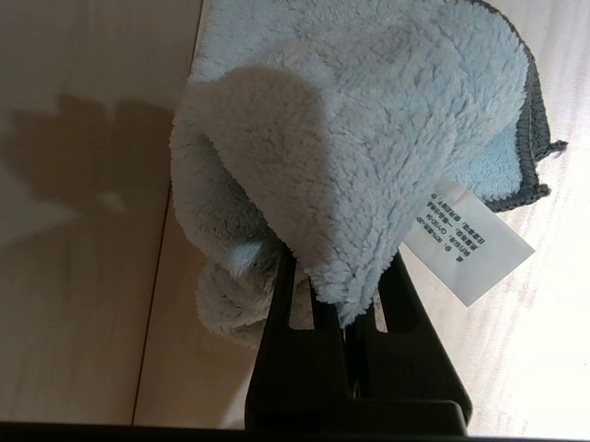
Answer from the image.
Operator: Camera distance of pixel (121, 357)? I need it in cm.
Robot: Estimated at 19.3 cm.
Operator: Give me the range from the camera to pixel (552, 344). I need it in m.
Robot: Pixel (552, 344) sits about 0.210 m away.
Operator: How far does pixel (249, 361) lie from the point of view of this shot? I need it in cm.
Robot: Close to 22.2 cm.
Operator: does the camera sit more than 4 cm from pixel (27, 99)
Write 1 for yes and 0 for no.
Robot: 1
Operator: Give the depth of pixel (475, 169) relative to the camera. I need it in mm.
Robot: Approximately 109 mm.
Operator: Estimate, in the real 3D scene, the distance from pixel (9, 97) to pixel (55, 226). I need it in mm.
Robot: It comes to 42 mm.
